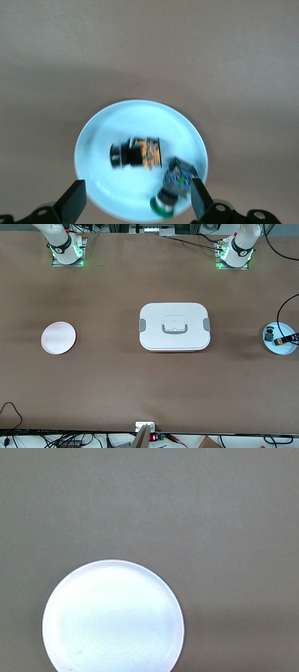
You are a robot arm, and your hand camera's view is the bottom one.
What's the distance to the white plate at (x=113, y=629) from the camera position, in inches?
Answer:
21.7
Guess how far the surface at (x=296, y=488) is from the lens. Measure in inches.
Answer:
21.2
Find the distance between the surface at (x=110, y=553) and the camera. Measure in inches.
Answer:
21.9
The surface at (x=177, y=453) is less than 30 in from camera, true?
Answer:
Yes.
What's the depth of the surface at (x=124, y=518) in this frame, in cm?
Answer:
55.5
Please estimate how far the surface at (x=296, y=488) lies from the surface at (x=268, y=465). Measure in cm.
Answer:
4.8
